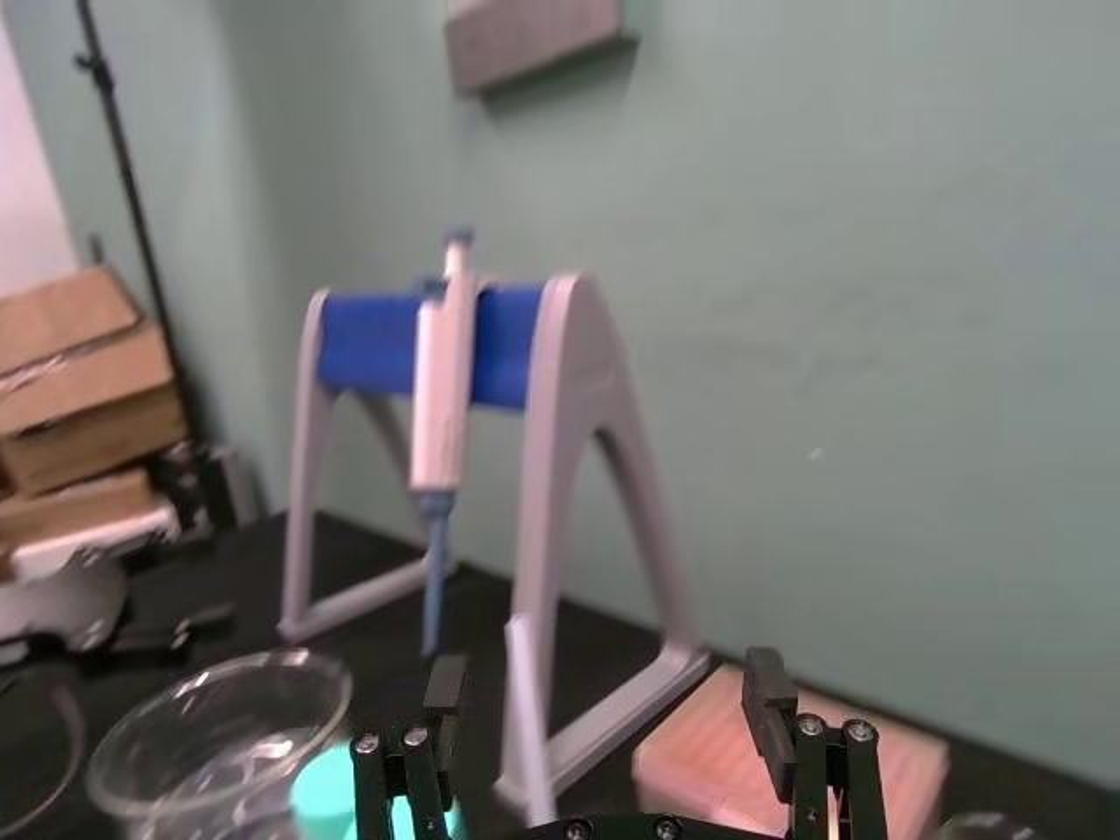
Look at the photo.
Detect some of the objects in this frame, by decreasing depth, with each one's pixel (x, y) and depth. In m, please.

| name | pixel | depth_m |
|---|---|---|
| cardboard box | [97, 410] | 1.568 |
| cardboard box | [91, 504] | 1.525 |
| cardboard box | [44, 321] | 1.508 |
| white and blue pipette | [447, 317] | 0.376 |
| gray blue pipette stand | [552, 354] | 0.341 |
| pink pipette tip box | [702, 762] | 0.317 |
| clear glass beaker | [219, 753] | 0.300 |
| turquoise cap | [322, 791] | 0.222 |

